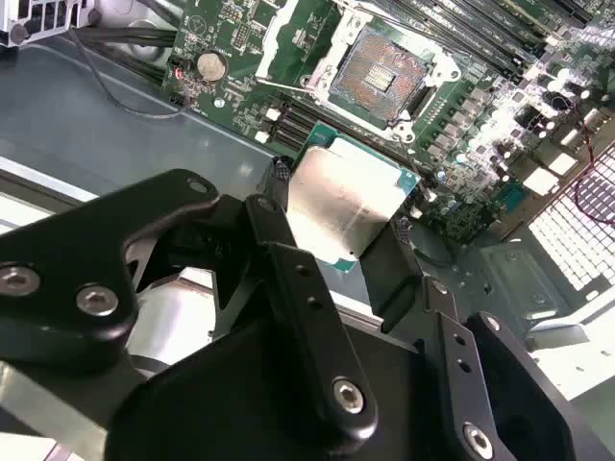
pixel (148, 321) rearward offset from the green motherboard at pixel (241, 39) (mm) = 127
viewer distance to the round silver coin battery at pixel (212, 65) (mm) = 275
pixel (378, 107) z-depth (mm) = 291
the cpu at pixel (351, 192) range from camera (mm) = 149
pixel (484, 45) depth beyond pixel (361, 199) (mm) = 115
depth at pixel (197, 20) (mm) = 263
